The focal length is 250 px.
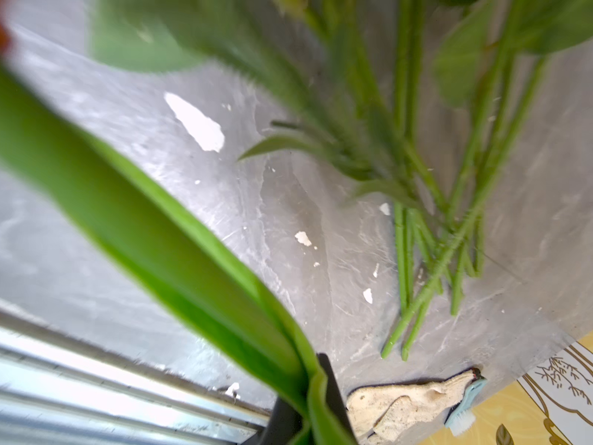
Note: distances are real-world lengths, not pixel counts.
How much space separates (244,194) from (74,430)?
193 mm

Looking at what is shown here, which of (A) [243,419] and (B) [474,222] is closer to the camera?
(B) [474,222]

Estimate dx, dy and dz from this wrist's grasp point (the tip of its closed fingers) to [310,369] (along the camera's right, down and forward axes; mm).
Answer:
(1, -4, -8)

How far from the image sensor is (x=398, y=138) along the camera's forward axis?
0.417ft

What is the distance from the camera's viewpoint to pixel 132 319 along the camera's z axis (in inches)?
5.60

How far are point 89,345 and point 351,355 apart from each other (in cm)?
18.9

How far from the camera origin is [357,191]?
13.6 cm

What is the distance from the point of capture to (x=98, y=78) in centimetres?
8.9

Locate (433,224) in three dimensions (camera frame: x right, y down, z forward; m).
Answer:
(0.092, 0.001, 0.164)

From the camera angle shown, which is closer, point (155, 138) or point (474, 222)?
point (155, 138)

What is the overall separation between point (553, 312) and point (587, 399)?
23.5cm

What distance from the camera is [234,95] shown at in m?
0.101

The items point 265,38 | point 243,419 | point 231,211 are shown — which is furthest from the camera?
point 243,419

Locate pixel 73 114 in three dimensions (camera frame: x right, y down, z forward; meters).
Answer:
(-0.079, -0.036, 0.092)

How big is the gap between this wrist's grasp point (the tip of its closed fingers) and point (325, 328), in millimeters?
103

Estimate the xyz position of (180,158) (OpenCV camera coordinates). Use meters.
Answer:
(-0.049, -0.025, 0.108)

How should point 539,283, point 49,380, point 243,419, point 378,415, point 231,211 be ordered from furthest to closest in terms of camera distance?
1. point 378,415
2. point 539,283
3. point 243,419
4. point 49,380
5. point 231,211

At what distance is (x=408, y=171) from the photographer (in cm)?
13.8

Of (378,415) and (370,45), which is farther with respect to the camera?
(378,415)

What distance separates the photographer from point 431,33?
107 mm

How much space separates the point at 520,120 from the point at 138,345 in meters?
0.259

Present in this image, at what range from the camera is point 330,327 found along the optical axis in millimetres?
194

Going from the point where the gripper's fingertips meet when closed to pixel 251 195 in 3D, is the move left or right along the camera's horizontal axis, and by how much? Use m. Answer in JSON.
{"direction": "left", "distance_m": 0.026}

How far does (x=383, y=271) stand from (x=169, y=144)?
0.491 ft

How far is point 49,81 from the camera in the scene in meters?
0.086

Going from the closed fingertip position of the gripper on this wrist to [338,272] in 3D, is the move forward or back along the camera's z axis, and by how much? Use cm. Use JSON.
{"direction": "forward", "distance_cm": 7.2}
